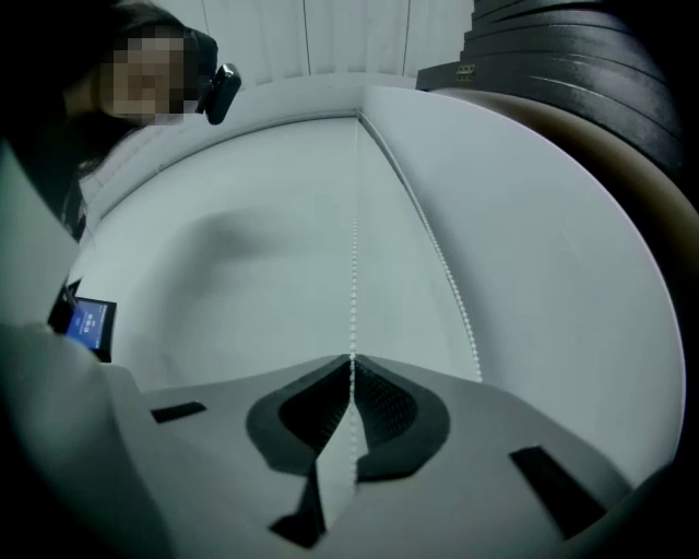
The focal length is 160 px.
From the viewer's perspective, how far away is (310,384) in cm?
6.7

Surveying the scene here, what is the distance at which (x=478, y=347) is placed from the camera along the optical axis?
0.199m

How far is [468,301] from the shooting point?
228 millimetres
